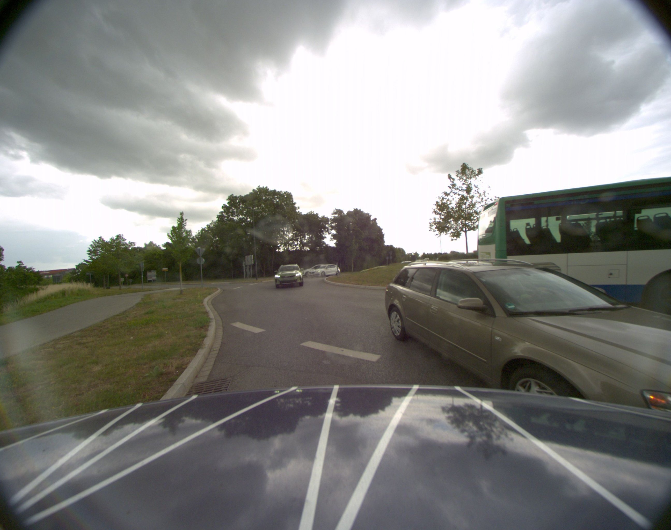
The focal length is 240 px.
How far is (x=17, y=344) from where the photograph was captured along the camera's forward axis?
18.8 feet

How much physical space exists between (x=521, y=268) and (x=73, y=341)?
434 inches

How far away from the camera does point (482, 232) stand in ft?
20.0

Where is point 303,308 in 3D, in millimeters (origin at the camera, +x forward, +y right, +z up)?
(8604, -1238, -1505)

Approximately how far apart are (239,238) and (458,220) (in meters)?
37.4

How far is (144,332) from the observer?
6.22 metres

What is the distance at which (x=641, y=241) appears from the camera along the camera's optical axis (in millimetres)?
4976

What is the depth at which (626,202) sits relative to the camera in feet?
16.7

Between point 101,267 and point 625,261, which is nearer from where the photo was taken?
point 625,261

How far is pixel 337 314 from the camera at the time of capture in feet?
24.1

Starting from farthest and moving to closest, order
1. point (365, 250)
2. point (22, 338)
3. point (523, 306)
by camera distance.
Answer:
point (365, 250)
point (22, 338)
point (523, 306)

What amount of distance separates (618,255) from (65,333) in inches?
551

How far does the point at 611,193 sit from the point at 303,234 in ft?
167

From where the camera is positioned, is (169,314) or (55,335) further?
(169,314)

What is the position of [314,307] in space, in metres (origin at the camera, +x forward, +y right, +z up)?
(8.81, -0.83, -1.47)

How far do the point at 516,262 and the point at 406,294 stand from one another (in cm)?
363

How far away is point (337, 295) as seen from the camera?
443 inches

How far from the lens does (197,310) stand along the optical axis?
8.78m

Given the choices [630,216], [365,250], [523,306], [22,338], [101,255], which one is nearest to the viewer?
[523,306]

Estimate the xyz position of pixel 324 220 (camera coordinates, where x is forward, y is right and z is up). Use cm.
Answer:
(4860, -254, 978)

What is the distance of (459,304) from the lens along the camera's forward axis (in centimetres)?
337

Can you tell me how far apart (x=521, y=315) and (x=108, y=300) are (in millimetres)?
21712

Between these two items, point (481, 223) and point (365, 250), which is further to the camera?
point (365, 250)
